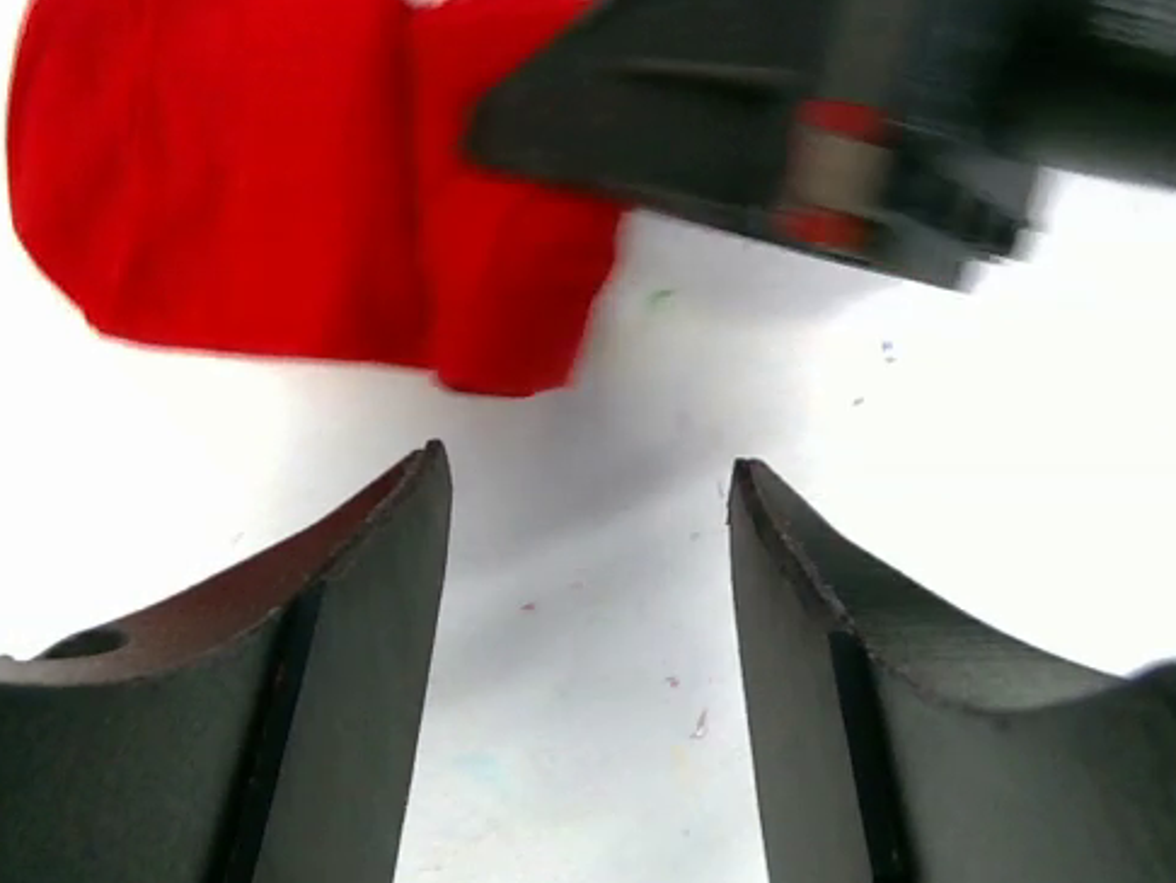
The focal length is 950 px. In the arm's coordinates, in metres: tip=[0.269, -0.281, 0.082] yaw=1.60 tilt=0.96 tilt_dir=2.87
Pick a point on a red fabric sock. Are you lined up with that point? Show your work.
Red fabric sock: at (221, 189)
Spot straight below the gripper: (478, 443)
Offset right in the picture: about -0.055 m
Offset up in the picture: about 0.053 m
Picture right, in the arm's axes = (cos(yaw), sin(yaw)) = (cos(1.60), sin(1.60)) = (-0.029, 1.000)
Picture up, in the arm's axes = (-sin(yaw), cos(yaw)) = (-1.000, -0.029)
Move = offset right * picture right + offset up * picture up = -0.055 * (-0.029, 1.000) + 0.053 * (-1.000, -0.029) = (-0.051, -0.057) m
Goal = tip + move = (0.269, -0.281) + (-0.051, -0.057) = (0.218, -0.338) m
Distance to move = sqrt((-0.051)^2 + (-0.057)^2) = 0.076 m
Lined up (within 0.02 m)? 0.076 >= 0.02, so no
